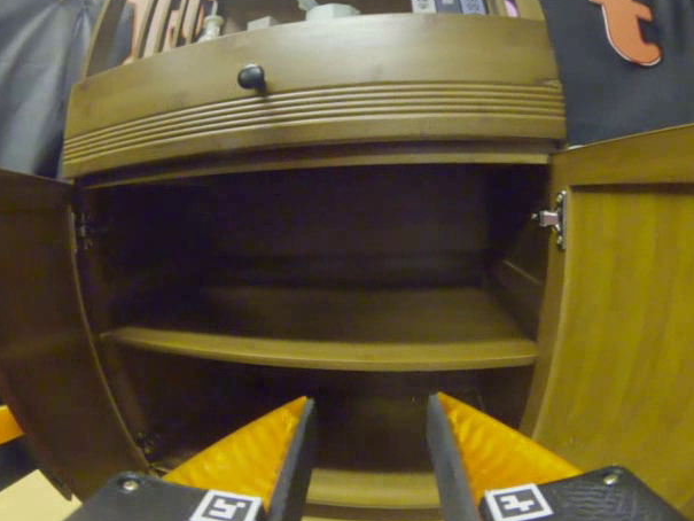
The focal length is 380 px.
Where along the depth axis is the spot at pixel [419, 272], counting from the camera, in metres?
about 0.637 m
Where along the depth axis is the spot at pixel [512, 91], counting from the camera, in metres?
about 0.265 m
How far apart are the spot at pixel [352, 227] and the spot at pixel [258, 333] in real space, point to point, in metres?
about 0.300 m
The spot at pixel [465, 287] and the spot at pixel [142, 365]: which one is nearer to the camera?
the spot at pixel [142, 365]
What is the depth value of the spot at pixel [352, 227], in metres?
about 0.651 m
How far does the spot at pixel [256, 84] lie from the point of view of this shot, in metres?
about 0.285 m
